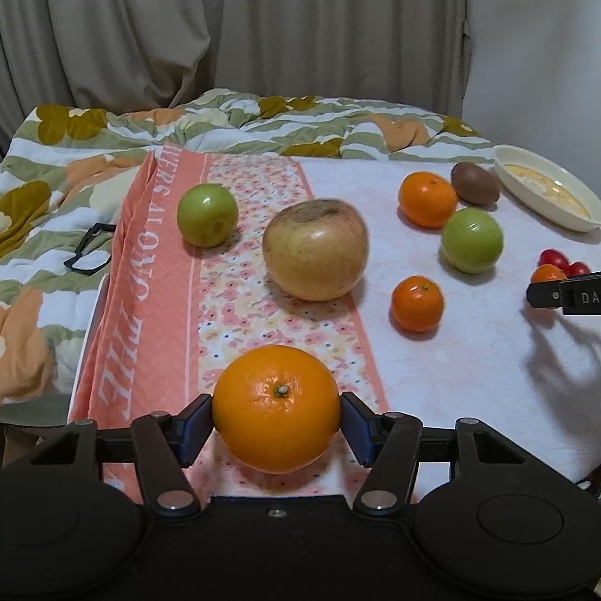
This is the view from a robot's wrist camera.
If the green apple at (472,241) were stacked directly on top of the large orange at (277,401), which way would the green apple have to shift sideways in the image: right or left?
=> left
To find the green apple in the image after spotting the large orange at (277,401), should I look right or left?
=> right
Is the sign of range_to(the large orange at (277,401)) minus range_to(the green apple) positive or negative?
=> negative
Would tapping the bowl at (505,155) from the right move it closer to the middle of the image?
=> yes
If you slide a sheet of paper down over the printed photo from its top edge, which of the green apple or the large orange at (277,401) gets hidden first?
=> the green apple
